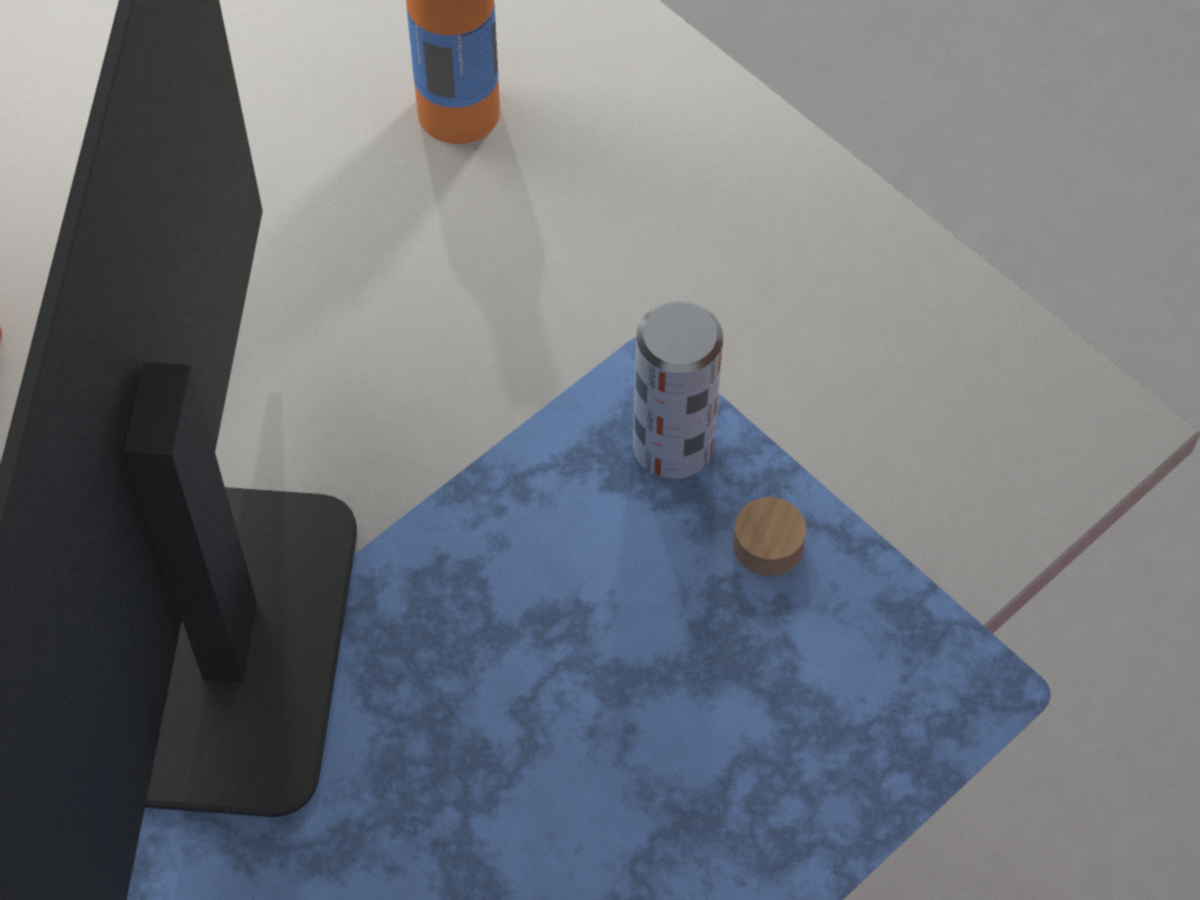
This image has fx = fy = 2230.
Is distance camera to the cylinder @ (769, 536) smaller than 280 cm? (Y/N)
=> Y
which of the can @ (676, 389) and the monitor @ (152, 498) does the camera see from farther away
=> the can
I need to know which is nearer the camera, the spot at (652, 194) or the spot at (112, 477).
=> the spot at (112, 477)
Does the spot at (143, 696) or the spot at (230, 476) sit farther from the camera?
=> the spot at (230, 476)
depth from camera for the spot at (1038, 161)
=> 257 cm
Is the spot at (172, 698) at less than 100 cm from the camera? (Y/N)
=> N
